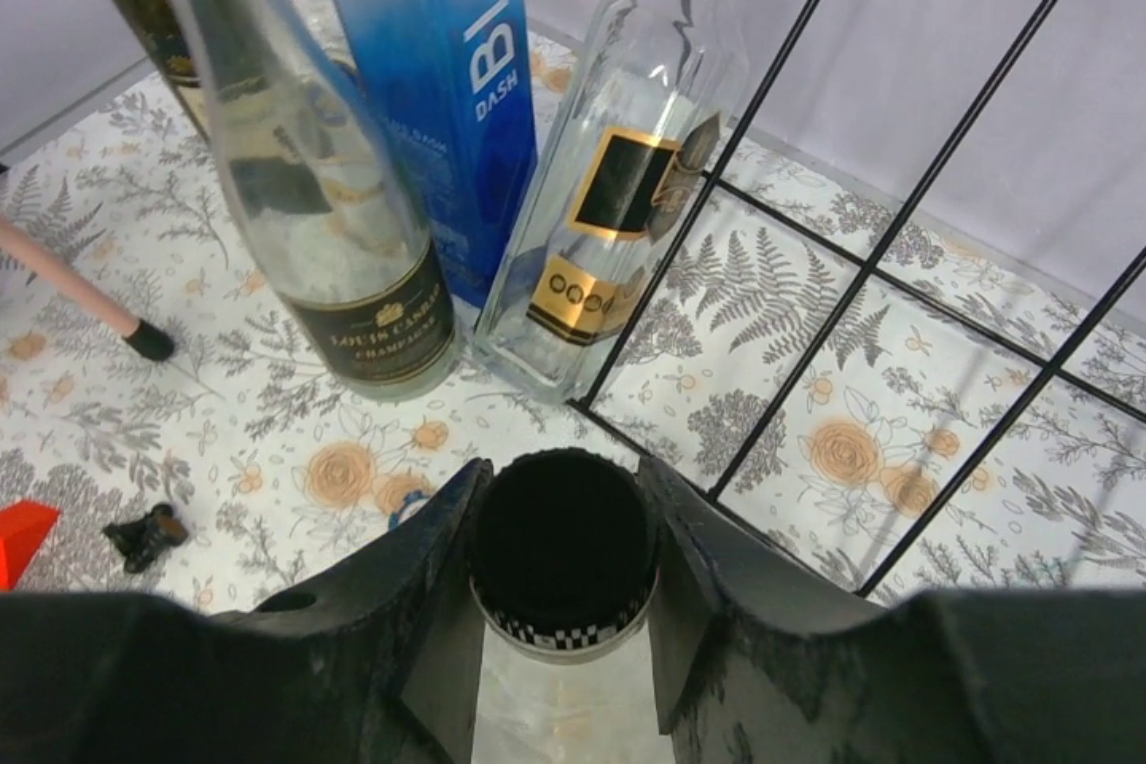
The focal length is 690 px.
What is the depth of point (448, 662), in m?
0.09
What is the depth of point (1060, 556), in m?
0.36
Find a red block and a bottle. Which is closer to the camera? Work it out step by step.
Red block: at (3, 540), depth ≈ 35.6 cm
Bottle: at (327, 214), depth ≈ 27.7 cm
Comparison: 27.7 < 35.6
Answer: bottle
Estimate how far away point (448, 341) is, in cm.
39.3
